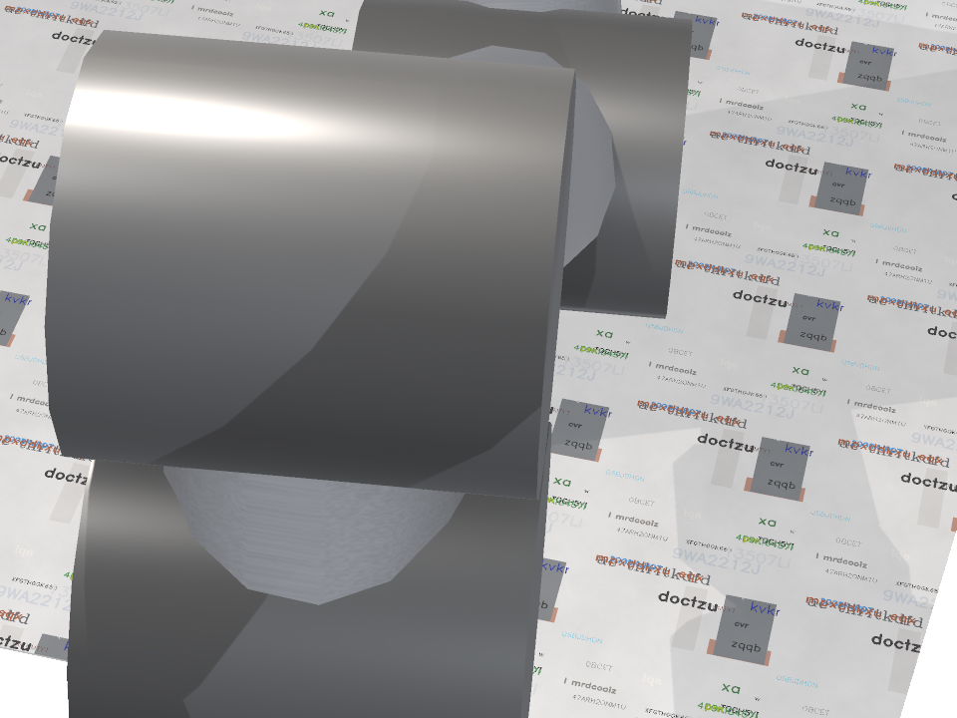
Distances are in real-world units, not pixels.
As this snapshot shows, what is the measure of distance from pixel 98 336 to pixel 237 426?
0.04 meters

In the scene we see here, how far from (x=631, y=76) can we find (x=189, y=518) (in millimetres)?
301

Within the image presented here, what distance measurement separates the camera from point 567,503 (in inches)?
81.52

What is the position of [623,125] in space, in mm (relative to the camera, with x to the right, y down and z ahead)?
(47, -76, 933)

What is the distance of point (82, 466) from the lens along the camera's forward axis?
208.4cm

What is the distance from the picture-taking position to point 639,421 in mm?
2125

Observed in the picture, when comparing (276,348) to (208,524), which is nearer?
(276,348)

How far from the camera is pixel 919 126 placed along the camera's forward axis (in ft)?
7.70

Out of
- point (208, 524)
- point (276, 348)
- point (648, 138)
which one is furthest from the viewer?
point (648, 138)

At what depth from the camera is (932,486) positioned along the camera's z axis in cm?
208.9

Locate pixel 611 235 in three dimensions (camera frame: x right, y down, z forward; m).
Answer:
(0.043, -0.040, 0.939)

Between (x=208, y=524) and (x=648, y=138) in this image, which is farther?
(x=648, y=138)

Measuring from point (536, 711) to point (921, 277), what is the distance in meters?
0.51

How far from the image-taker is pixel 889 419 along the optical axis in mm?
2131

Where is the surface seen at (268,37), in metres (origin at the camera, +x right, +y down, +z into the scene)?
(-0.175, -0.268, 2.401)

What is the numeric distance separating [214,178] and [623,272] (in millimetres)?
331

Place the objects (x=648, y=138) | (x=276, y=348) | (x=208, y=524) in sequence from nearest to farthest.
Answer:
1. (x=276, y=348)
2. (x=208, y=524)
3. (x=648, y=138)

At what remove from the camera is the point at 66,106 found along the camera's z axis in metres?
2.34

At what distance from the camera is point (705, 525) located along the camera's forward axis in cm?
206.0

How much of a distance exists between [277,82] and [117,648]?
147 mm

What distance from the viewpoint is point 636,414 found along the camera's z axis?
2129 mm

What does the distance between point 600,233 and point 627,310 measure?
0.04 meters

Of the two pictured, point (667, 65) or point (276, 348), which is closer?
point (276, 348)
